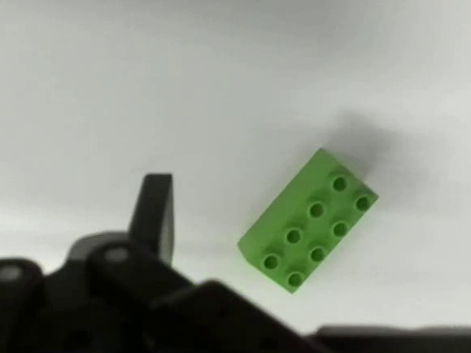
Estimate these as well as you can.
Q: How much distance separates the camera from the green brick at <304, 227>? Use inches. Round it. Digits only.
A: 11
